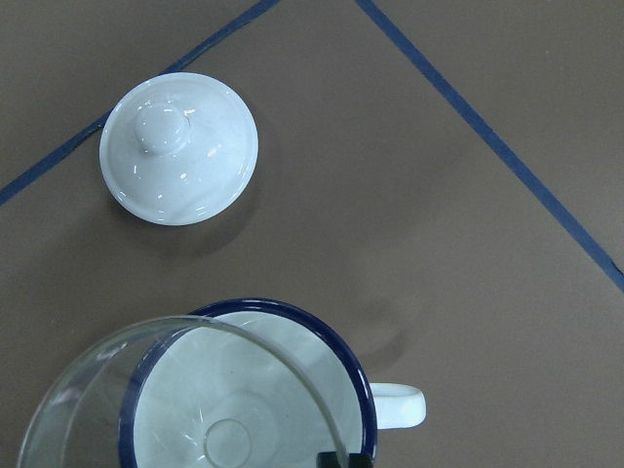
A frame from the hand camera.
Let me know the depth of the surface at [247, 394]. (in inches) The depth is 8.3 inches.
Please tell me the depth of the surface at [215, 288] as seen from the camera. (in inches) Looks like 11.8 inches.
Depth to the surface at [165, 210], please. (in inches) It's about 11.5 inches away.
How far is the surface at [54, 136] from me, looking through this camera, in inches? The surface at [54, 136] sits about 12.7 inches away.
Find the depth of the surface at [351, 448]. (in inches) Maybe 7.6 inches.
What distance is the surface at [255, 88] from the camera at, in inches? Somewhere near 12.7 inches.
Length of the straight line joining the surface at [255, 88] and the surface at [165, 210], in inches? About 4.3 inches, straight-line.
